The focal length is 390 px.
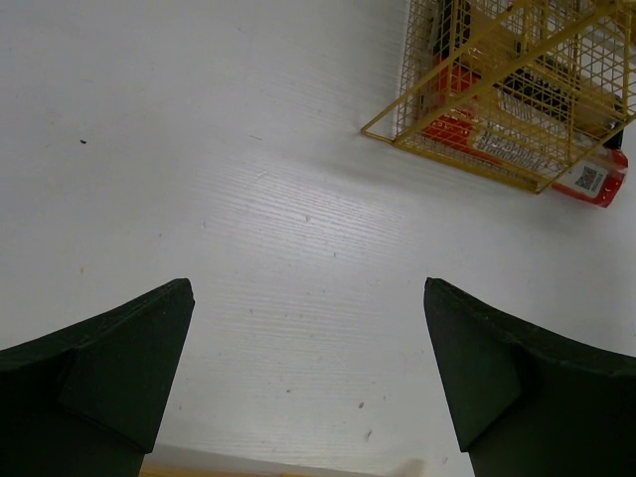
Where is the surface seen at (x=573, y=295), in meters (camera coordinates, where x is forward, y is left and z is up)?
(0.464, -0.305, -0.062)

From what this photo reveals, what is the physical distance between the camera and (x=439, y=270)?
39.4 cm

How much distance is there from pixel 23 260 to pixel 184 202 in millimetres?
115

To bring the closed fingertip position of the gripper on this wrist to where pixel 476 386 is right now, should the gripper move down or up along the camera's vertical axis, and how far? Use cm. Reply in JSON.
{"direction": "down", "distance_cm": 2.1}

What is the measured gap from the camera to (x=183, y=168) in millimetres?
311

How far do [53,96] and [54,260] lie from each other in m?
0.120

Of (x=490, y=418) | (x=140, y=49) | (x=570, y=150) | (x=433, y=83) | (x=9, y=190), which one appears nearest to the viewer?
(x=490, y=418)

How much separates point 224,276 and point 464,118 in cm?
27.0

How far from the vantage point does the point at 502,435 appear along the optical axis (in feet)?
0.282

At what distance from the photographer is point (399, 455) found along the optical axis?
356mm

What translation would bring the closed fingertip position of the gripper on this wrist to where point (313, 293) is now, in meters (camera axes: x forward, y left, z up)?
(0.192, 0.001, -0.027)

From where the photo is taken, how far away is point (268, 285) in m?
0.328

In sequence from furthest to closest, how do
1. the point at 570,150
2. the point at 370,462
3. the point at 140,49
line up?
the point at 570,150, the point at 370,462, the point at 140,49

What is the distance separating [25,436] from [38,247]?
24.9 cm

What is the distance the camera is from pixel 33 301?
10.43 inches

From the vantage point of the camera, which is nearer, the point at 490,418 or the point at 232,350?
the point at 490,418

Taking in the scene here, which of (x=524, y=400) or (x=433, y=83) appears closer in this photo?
(x=524, y=400)

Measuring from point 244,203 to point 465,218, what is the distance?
0.235 metres

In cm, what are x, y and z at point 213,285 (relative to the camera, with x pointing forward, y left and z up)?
(31.1, 8.6, -3.3)

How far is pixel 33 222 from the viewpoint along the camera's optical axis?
0.270m

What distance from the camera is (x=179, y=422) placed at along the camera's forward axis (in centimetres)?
29.1

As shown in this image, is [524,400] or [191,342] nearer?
[524,400]

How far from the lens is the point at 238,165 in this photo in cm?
32.9

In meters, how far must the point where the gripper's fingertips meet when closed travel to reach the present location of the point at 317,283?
0.196

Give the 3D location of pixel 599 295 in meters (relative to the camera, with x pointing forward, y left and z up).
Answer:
(0.481, -0.349, -0.064)

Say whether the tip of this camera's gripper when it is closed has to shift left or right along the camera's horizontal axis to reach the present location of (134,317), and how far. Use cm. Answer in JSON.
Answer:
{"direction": "left", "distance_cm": 4.6}

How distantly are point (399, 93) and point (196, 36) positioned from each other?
0.661 feet
